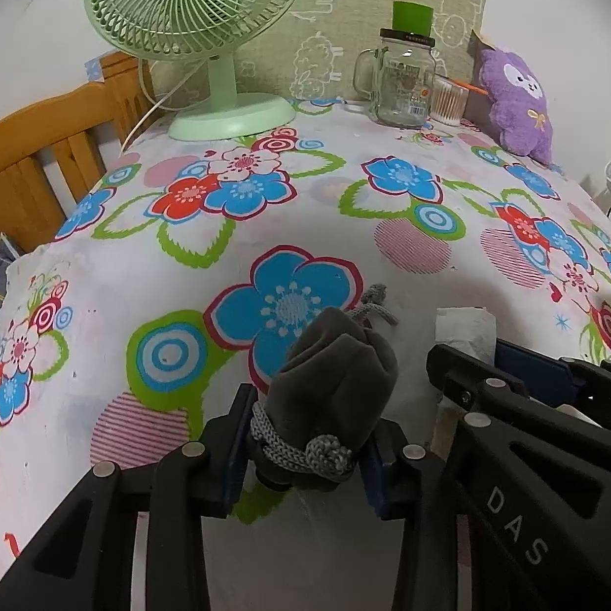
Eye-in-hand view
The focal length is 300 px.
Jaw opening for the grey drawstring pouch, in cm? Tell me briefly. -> Looks like 3 cm.
